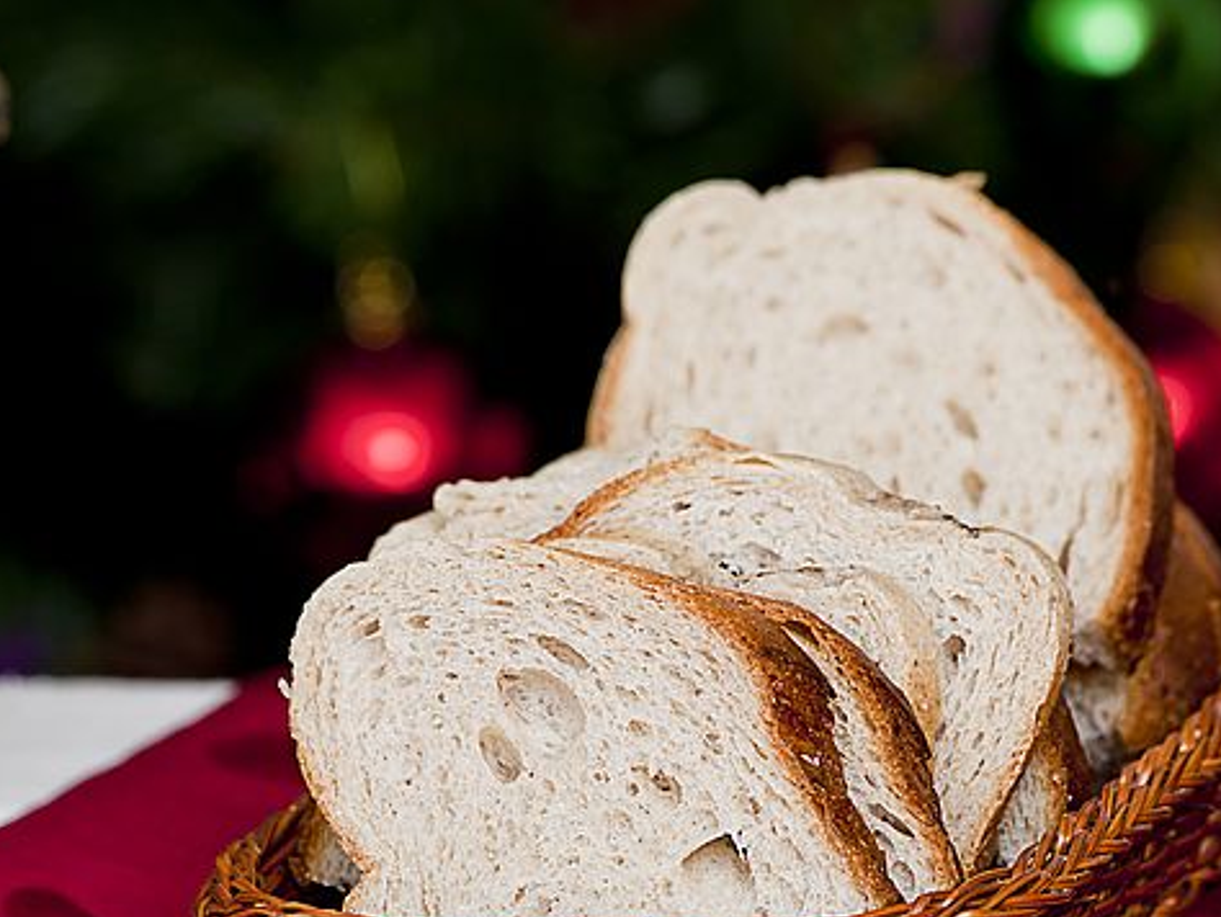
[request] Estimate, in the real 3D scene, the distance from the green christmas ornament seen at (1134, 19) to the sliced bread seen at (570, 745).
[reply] 45 centimetres
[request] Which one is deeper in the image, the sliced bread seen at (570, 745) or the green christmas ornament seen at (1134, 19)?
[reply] The green christmas ornament
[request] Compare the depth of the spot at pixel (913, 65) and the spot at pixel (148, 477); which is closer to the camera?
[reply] The spot at pixel (913, 65)
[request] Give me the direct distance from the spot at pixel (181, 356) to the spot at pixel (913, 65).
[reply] 26 centimetres
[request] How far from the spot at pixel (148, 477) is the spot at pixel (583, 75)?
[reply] 27 centimetres
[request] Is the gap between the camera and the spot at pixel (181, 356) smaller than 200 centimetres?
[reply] Yes
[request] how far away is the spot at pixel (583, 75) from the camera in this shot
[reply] 130 centimetres
